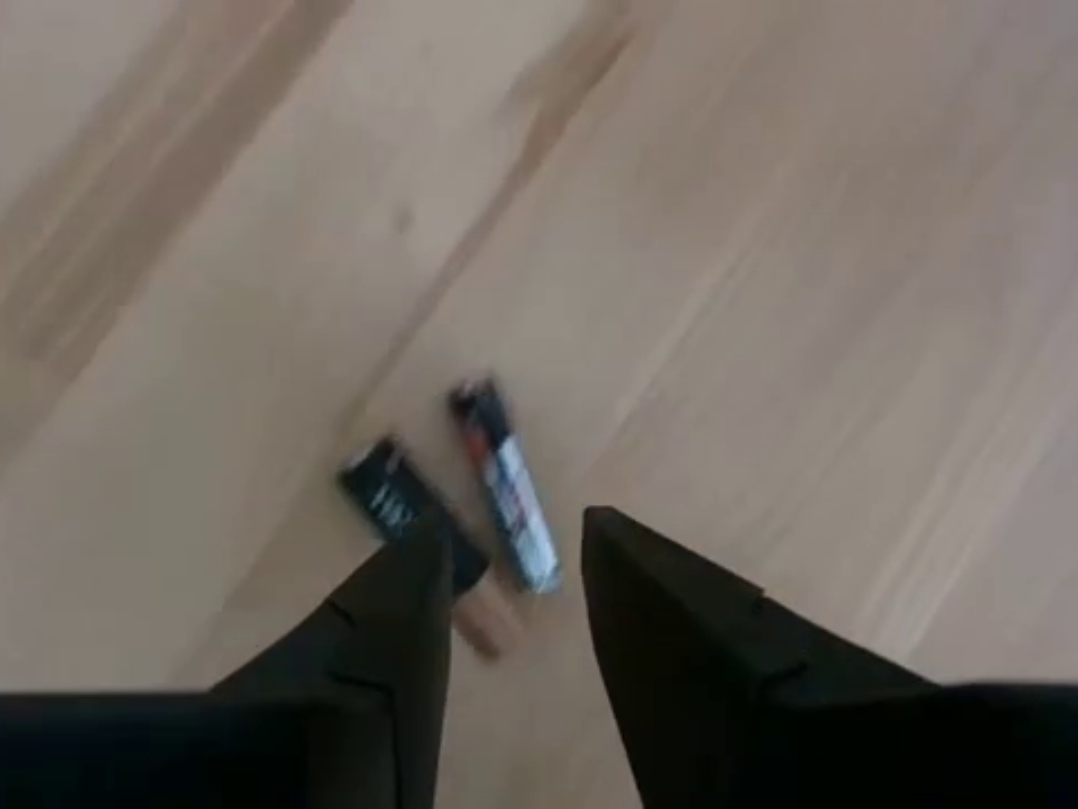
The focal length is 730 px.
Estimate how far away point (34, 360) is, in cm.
13.3
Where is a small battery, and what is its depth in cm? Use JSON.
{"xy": [474, 403], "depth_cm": 14.2}
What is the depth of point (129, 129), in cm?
13.3
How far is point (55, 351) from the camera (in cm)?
13.3
